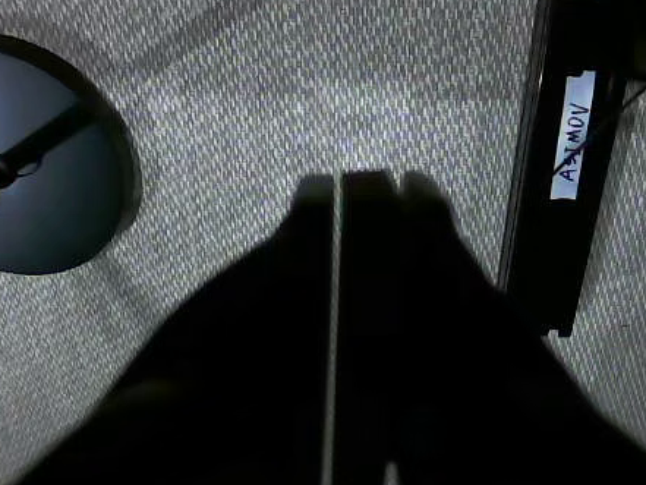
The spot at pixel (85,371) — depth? 1194 mm
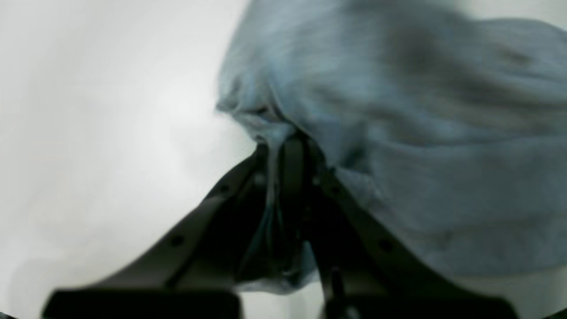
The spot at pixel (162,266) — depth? 54 mm
